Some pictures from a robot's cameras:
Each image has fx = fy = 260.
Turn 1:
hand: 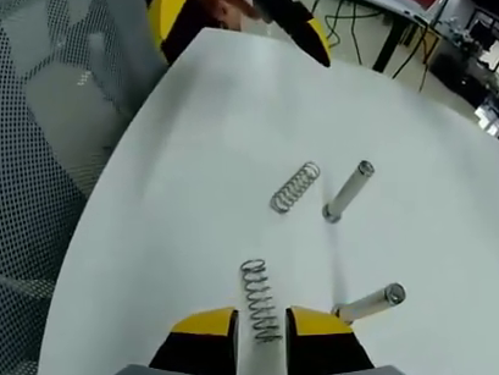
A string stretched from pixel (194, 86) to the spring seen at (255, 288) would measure 22.8 centimetres.
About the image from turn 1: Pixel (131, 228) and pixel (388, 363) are 20.1 centimetres apart.
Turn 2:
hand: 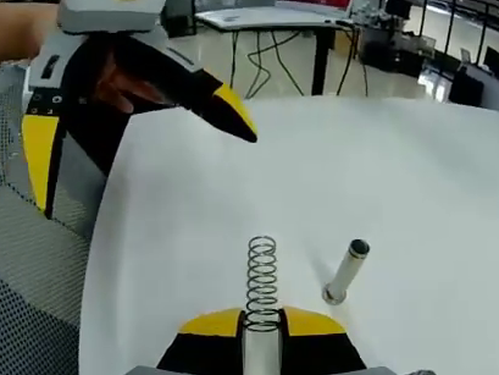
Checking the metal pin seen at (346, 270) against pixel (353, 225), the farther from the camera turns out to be pixel (353, 225).
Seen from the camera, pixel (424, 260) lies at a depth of 18.3 centimetres.
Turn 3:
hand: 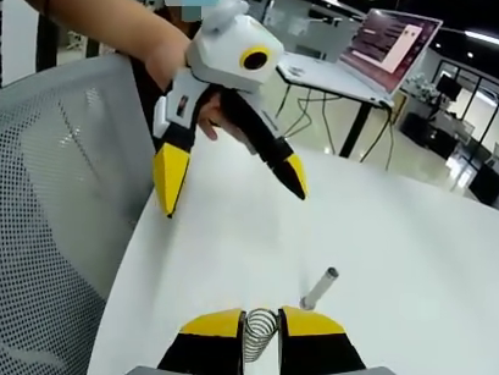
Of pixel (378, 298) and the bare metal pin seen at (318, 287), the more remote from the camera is pixel (378, 298).
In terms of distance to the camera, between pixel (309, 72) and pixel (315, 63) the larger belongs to pixel (315, 63).
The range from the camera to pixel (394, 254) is 33.0 centimetres.
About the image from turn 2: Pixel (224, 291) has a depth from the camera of 17.0 centimetres.
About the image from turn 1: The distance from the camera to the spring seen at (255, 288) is 15.1 centimetres.
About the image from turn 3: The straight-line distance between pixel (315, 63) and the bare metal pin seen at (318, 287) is 66.4 centimetres.
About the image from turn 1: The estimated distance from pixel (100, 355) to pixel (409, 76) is 390.6 centimetres.
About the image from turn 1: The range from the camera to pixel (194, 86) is 27.7 centimetres.
